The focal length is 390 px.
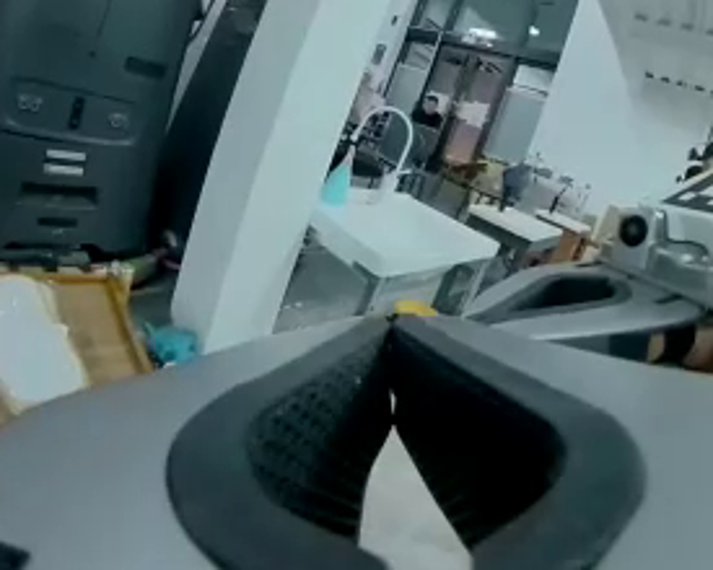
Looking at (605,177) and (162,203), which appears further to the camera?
(605,177)

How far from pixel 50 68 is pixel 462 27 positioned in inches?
266.75

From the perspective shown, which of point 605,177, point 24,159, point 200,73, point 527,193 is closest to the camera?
point 24,159

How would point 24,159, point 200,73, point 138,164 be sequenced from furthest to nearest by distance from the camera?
point 200,73 → point 138,164 → point 24,159

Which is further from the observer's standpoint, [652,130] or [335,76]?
[652,130]

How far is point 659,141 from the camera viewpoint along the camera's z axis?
3.998 metres

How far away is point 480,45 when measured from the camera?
5.488m

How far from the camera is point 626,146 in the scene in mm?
4270

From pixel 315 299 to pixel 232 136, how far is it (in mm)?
982

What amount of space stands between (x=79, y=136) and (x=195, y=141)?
0.463 metres

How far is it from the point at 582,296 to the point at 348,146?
1042mm

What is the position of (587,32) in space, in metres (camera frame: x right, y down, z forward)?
(3.374, -3.391, 4.197)

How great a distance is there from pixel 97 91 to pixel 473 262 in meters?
1.225

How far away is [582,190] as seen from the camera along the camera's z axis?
4.709 meters

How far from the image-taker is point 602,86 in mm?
4277

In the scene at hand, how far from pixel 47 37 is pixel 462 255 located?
127.8 centimetres

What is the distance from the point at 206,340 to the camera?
1.058m

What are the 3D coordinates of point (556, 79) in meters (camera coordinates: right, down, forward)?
(2.922, -2.798, 4.633)

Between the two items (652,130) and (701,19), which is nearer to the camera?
(701,19)

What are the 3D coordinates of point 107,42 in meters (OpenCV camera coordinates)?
(-0.627, -0.529, 0.739)

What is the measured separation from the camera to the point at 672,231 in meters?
0.171

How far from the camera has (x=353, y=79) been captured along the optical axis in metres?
0.866

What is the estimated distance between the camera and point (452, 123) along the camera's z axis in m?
5.956
